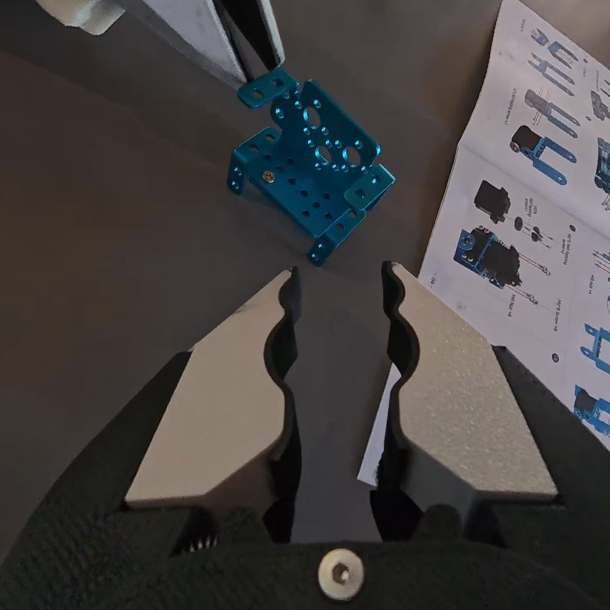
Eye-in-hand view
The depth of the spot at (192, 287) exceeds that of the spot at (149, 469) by 9.7 cm.
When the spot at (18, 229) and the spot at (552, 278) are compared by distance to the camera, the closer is the spot at (18, 229).
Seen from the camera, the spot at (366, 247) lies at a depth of 19.7 cm.
